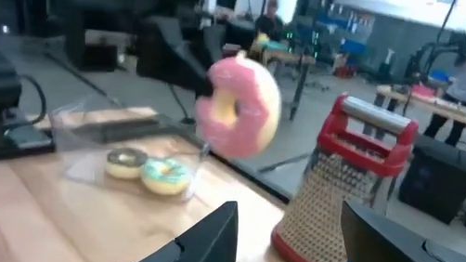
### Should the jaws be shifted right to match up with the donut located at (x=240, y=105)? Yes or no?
no

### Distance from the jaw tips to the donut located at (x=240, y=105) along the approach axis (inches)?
5.8

